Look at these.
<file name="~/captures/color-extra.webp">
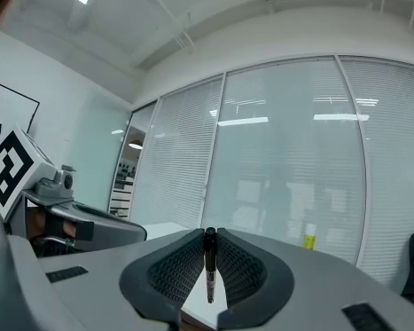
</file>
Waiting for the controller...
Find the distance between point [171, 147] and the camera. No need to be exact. Its depth is about 54 in.
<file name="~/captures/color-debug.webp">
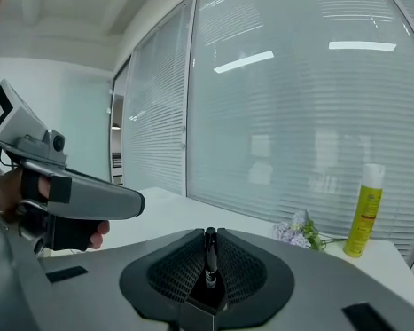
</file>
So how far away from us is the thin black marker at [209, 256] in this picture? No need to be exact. The camera is 4 in from the thin black marker at [209, 256].
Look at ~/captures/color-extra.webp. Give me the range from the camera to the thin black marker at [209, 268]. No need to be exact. The depth is 4 in.
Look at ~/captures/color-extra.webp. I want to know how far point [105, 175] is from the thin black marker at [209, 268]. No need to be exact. approx 102 in
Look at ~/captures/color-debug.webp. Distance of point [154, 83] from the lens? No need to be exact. Close to 35 in.
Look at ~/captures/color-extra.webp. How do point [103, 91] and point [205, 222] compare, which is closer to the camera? Point [205, 222], by the look of it.
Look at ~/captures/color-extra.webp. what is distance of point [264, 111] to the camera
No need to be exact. Roughly 36 in.
